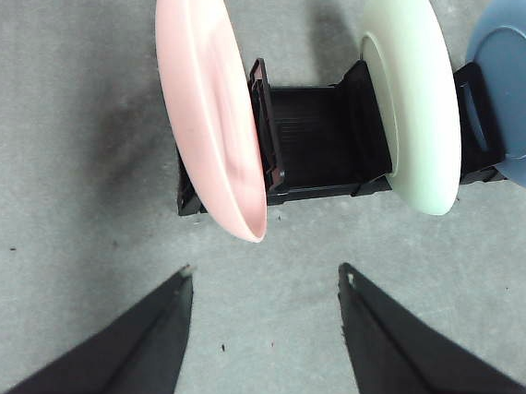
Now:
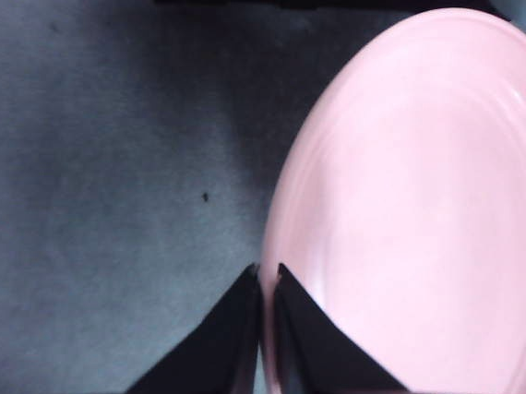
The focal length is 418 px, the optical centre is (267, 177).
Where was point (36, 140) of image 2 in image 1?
[107, 324]
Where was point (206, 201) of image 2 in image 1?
[224, 351]
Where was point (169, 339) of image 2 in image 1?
out of view
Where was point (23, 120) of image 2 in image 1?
[99, 311]
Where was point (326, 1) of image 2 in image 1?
[291, 198]
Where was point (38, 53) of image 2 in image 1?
[107, 263]
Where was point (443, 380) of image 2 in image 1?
out of view
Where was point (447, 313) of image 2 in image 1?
out of view
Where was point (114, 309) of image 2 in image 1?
out of view
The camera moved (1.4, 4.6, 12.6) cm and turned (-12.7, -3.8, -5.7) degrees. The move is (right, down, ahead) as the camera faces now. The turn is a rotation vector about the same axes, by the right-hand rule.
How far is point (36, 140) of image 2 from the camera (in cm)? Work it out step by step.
In image 1: (107, 324)
Lens distortion: small
With the camera's turn undone = (107, 324) rotated by (12.7, 3.8, 5.7) degrees = (136, 210)
Shift in x = 136 − 36 = 100 px
Pixels from centre = 136 − 267 = -131 px
Depth = (focal length × move right − pixels from centre × move ahead) / shift = (418 × 1.4 − (-131) × 12.6) / 100 = (585.2 − (-1650.6)) / 100 = 2235.8 / 100 = 22.4 cm
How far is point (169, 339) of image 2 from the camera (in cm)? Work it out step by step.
In image 1: out of view, so can't triangulate
Depth by eye ≈ 23.9 cm
